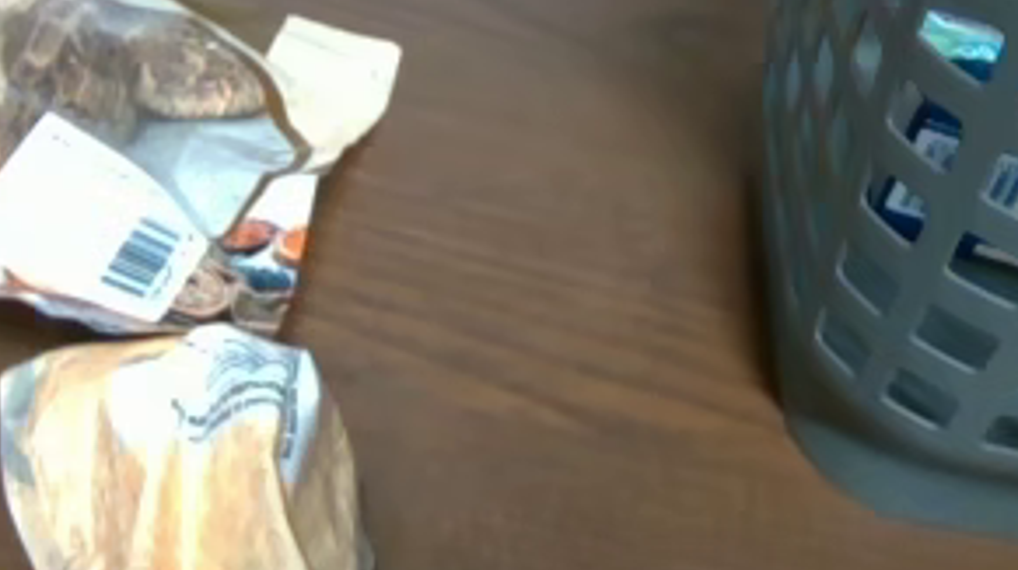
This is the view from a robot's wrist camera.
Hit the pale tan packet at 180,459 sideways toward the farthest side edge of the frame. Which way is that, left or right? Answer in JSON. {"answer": "right"}
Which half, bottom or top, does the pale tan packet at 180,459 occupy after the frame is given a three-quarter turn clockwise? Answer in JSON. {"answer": "bottom"}
